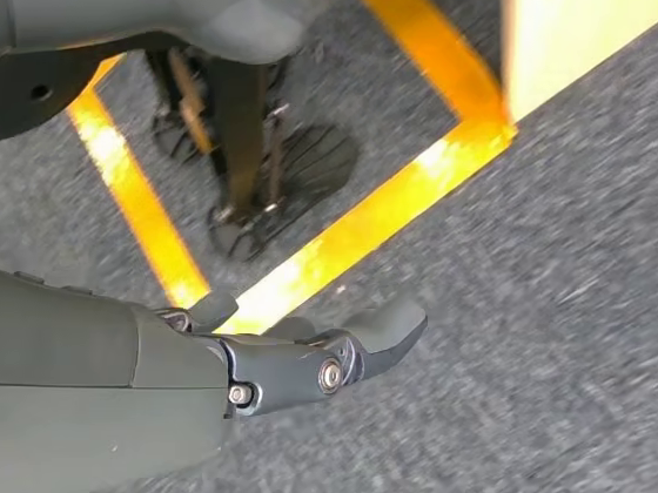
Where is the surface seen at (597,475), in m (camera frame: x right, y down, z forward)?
(0.211, 0.181, 0.436)

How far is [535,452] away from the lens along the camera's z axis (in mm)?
447

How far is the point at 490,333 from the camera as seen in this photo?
46.4 cm

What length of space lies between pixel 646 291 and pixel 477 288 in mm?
127

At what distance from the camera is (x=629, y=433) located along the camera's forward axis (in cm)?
43.3

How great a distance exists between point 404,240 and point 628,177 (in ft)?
0.614

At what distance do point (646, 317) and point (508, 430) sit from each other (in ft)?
0.465

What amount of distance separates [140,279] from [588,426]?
438 millimetres

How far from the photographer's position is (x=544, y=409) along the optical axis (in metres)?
0.448

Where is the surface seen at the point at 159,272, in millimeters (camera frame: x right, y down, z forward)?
(-181, 28, 548)

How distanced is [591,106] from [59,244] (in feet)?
1.848

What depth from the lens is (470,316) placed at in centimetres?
47.0

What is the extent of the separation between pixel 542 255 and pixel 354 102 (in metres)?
0.220

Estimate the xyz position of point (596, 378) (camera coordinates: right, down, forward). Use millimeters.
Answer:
(213, 106, 441)

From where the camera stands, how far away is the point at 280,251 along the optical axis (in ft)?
1.697

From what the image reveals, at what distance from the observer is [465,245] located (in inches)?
18.78

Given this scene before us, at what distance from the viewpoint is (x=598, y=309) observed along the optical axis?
0.444 meters

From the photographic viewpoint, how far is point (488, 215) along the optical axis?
47.4cm
